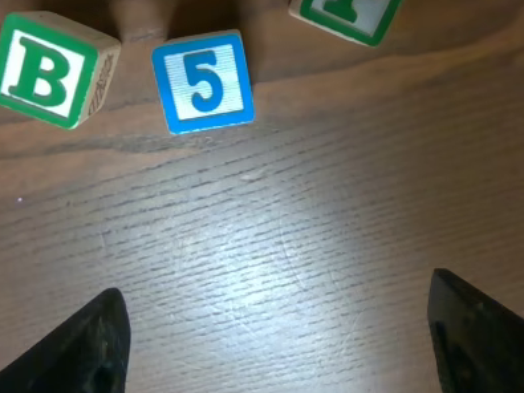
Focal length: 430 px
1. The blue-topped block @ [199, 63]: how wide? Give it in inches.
Somewhere near 1.2 inches.
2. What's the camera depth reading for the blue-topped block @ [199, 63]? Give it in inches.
It's about 5.5 inches away.
